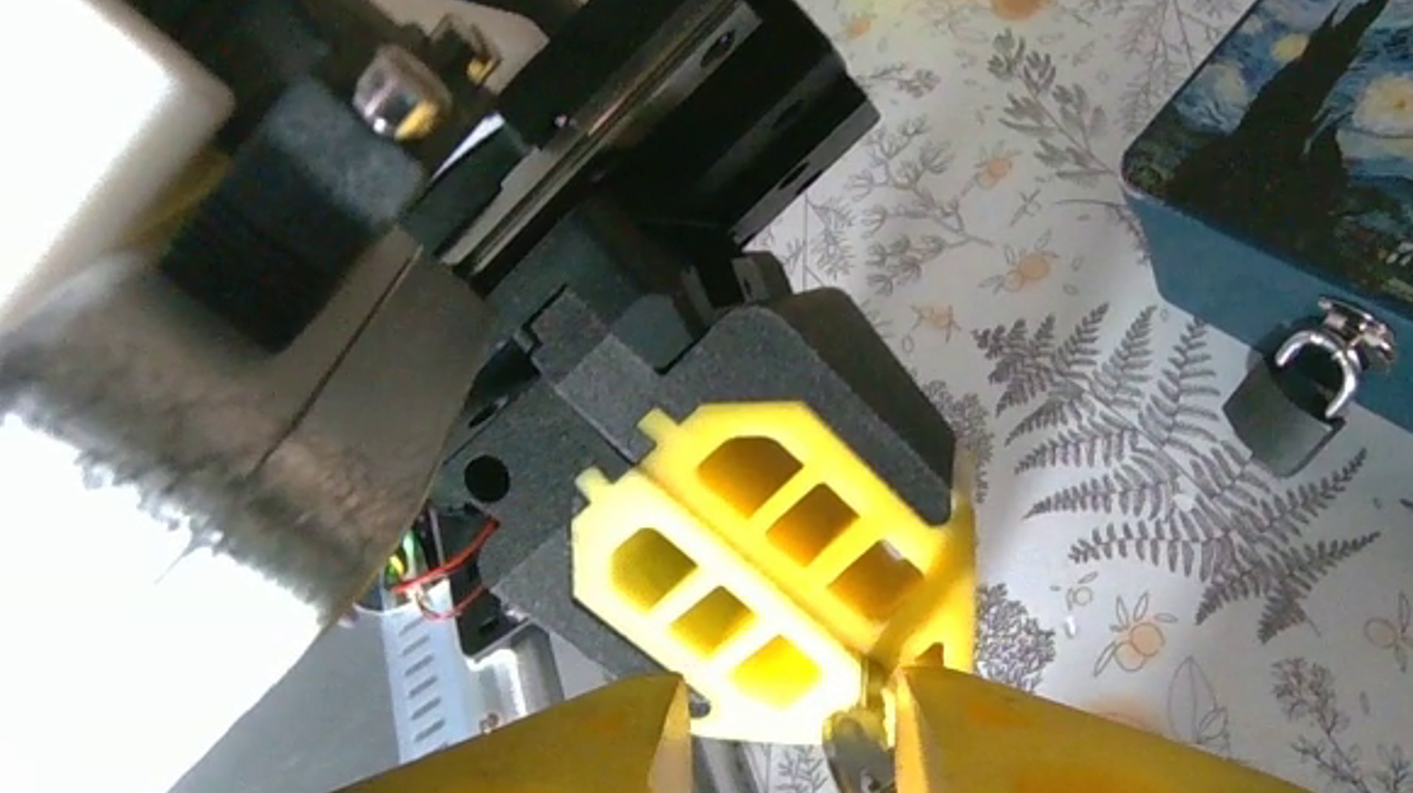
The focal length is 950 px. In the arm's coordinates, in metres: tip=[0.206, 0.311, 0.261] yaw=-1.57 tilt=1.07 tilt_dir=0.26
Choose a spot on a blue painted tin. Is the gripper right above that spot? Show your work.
Blue painted tin: at (1370, 135)
Spot straight below the gripper: (792, 713)
Error right in the image ~ 0.115 m
Error up in the image ~ 0.181 m
Image right, in the arm's axes = (cos(yaw), sin(yaw)) = (cos(-1.57), sin(-1.57)) = (0.001, -1.000)
Image up, in the arm's axes = (-sin(yaw), cos(yaw)) = (1.000, 0.001)
Move = error right * image right + error up * image up = 0.115 * (0.001, -1.000) + 0.181 * (1.000, 0.001) = (0.181, -0.115) m
Goal = tip + move = (0.206, 0.311) + (0.181, -0.115) = (0.387, 0.196) m
Distance to move = sqrt(0.181**2 + (-0.115)**2) = 0.214 m
Lined up (within 0.02 m)? 0.214 >= 0.02, so no
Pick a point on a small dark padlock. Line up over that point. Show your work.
Small dark padlock: at (1309, 392)
Spot straight below the gripper: (792, 713)
Error right in the image ~ 0.083 m
Error up in the image ~ 0.128 m
Image right, in the arm's axes = (cos(yaw), sin(yaw)) = (cos(-1.57), sin(-1.57)) = (0.001, -1.000)
Image up, in the arm's axes = (-sin(yaw), cos(yaw)) = (1.000, 0.001)
Move = error right * image right + error up * image up = 0.083 * (0.001, -1.000) + 0.128 * (1.000, 0.001) = (0.128, -0.083) m
Goal = tip + move = (0.206, 0.311) + (0.128, -0.083) = (0.334, 0.228) m
Distance to move = sqrt(0.128**2 + (-0.083)**2) = 0.153 m
Lined up to begin with (within 0.02 m)? 0.153 >= 0.02, so no
